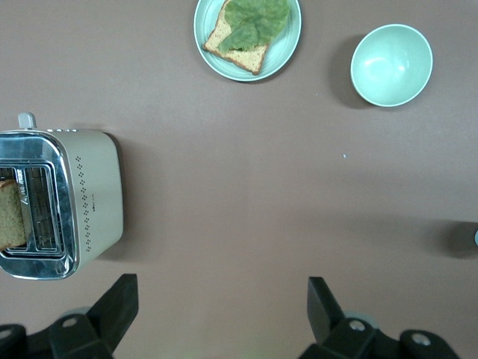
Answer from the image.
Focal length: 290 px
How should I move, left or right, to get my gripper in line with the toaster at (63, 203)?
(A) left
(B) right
A
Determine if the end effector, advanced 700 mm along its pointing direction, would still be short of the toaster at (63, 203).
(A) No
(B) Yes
A
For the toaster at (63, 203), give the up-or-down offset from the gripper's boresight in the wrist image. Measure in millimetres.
up 3 mm
